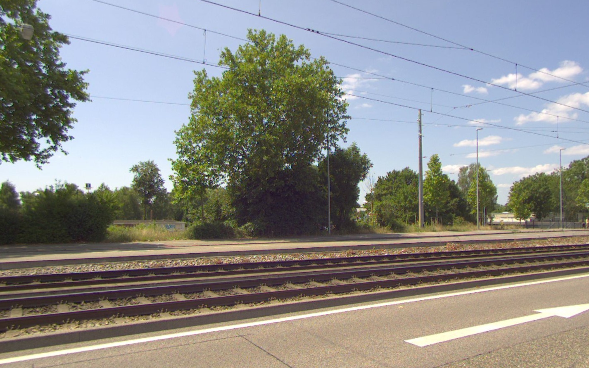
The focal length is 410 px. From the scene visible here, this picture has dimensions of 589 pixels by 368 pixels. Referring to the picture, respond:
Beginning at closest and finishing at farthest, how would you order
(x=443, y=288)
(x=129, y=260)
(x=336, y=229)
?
(x=443, y=288)
(x=129, y=260)
(x=336, y=229)

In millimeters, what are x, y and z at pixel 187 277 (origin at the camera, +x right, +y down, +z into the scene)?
(-2345, 1954, 8654)

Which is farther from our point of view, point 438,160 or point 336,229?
point 438,160

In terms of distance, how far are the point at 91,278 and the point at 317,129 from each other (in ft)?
76.3

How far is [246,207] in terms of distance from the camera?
105ft

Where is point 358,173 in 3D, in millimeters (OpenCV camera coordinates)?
(5354, -838, 34727)

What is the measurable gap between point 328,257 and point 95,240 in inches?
579

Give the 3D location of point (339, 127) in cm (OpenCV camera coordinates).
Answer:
(348, -423, 3225)

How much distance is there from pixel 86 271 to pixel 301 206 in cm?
2305

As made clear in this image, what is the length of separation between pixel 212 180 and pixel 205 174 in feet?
17.2

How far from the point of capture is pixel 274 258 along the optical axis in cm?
1278

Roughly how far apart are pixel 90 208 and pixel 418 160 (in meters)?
32.7

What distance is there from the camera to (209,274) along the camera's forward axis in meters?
9.11

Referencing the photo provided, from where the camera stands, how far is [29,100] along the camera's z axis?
22.2 metres

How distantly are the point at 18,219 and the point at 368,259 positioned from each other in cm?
1878

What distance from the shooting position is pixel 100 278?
8555 mm

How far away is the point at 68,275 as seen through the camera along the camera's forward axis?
369 inches

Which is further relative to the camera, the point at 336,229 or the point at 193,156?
the point at 336,229

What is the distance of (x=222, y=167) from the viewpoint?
28982 millimetres

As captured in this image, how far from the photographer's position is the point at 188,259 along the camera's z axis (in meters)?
12.2

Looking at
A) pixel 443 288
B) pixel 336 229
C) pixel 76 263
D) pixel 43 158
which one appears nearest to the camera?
pixel 443 288

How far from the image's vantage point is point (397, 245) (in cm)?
1792
